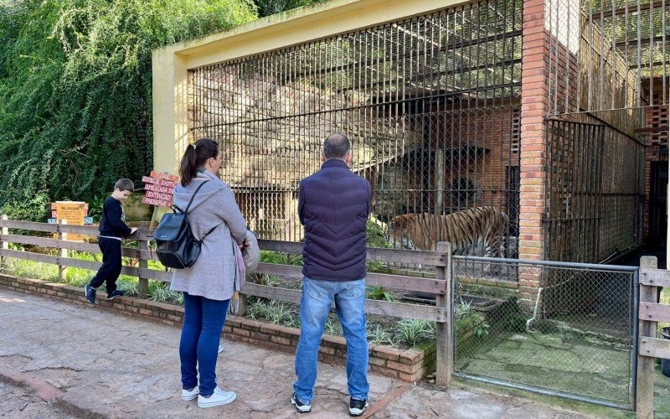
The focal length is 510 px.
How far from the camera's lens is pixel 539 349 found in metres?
5.17

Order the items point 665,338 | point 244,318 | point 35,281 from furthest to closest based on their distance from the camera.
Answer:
1. point 35,281
2. point 244,318
3. point 665,338

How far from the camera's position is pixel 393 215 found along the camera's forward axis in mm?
9016

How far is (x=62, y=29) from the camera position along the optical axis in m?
10.7

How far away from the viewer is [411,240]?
320 inches

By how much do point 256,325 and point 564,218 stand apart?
4268 millimetres

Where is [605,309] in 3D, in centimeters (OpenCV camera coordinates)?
(360, 133, 679)

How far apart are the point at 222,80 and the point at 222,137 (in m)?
1.22

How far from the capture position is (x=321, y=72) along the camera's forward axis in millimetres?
9336

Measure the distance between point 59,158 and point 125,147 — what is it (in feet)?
4.33

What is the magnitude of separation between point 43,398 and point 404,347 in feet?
9.72

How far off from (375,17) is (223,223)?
513cm

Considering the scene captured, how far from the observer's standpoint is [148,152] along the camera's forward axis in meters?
11.1

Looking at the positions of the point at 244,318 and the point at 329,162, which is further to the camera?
the point at 244,318

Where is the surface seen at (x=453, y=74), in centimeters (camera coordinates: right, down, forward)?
(157, -179, 677)

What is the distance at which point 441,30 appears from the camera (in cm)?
853

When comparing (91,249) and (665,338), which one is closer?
(665,338)

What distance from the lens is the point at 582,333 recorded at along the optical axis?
5621 mm

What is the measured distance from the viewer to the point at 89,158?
1115 cm

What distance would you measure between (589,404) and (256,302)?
3472 mm

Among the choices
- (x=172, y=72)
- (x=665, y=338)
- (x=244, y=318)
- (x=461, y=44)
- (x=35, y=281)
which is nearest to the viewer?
(x=665, y=338)

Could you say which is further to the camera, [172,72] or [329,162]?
[172,72]

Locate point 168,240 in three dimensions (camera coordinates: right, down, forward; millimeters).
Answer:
(-1144, 216, 3520)
